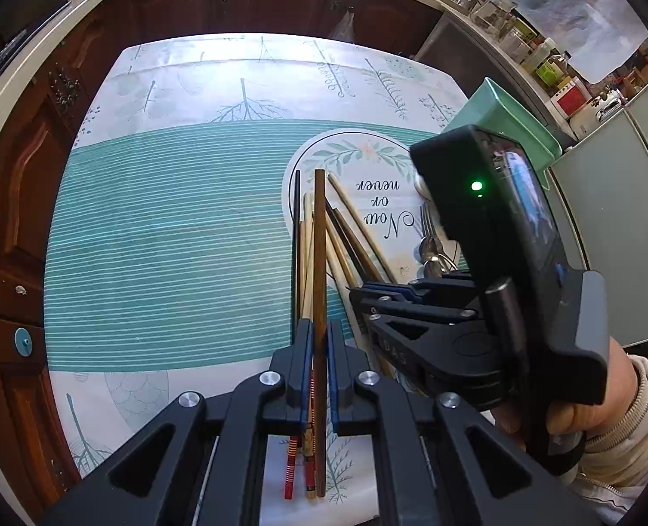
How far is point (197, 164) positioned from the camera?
0.211 meters

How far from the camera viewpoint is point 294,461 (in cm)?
15.9

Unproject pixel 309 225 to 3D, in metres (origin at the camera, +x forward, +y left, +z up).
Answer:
(0.224, 0.012, 0.032)

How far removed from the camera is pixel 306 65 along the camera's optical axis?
0.976 feet

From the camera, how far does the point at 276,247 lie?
21.1cm

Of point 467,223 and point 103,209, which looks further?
point 103,209

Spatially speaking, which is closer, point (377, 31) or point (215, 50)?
point (215, 50)

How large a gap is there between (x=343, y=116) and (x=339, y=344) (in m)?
0.274

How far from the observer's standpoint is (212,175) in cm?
21.2

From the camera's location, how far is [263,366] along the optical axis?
181mm

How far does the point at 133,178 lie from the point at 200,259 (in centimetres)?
10.9

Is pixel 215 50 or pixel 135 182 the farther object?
pixel 215 50

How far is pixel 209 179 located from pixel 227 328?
5.07 inches

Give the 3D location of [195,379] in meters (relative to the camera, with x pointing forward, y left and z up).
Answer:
(0.163, 0.093, -0.085)

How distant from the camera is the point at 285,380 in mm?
81

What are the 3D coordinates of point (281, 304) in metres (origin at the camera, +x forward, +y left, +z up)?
(0.199, 0.033, -0.032)

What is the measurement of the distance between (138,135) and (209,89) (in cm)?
10.1

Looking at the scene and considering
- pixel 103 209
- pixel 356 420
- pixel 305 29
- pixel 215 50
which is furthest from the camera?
pixel 305 29

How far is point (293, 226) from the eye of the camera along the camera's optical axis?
220 mm

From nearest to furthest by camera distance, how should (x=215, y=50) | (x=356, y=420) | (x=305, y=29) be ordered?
(x=356, y=420) < (x=215, y=50) < (x=305, y=29)

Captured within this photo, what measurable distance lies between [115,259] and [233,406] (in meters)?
0.181

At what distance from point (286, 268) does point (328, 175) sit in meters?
0.101

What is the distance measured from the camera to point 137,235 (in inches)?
6.99
